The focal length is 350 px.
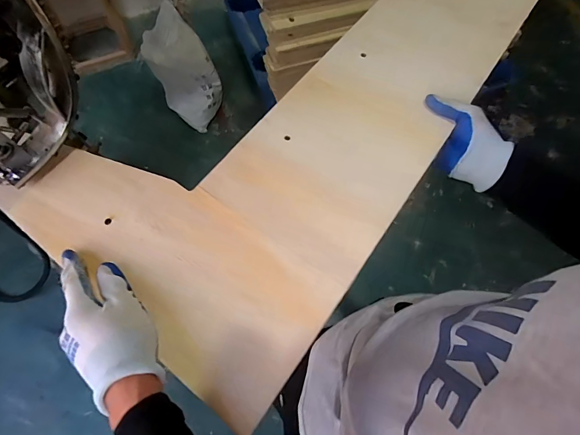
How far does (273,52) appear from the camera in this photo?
3.395 ft

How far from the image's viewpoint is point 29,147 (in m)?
0.427

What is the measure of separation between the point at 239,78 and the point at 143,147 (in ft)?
1.928

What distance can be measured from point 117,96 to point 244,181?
1472 millimetres

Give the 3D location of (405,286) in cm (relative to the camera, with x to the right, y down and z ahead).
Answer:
(46.2, 27.5, 146.7)

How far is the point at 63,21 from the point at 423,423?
2.006m

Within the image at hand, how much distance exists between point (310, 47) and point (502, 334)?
0.995 meters

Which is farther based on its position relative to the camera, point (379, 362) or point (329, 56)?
point (329, 56)

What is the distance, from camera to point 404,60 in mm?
543

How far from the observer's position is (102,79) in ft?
5.850

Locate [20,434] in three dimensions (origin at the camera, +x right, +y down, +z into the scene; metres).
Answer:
(-0.945, 0.755, 1.255)

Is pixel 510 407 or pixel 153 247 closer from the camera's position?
pixel 510 407

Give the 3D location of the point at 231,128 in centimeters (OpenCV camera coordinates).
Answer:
(-28.3, -42.9, 165.0)

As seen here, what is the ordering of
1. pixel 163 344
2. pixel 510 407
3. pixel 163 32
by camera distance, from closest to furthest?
pixel 510 407, pixel 163 344, pixel 163 32

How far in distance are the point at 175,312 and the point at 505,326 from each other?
11.86 inches

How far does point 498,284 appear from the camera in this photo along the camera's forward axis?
1.476 meters

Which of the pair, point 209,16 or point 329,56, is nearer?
point 329,56

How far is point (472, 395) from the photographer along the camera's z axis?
0.828ft

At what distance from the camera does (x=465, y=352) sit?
30.4cm

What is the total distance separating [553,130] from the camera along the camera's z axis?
1.745 m

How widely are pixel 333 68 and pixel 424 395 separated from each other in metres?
0.438

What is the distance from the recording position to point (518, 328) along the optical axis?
0.267m

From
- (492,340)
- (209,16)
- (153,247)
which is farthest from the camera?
(209,16)
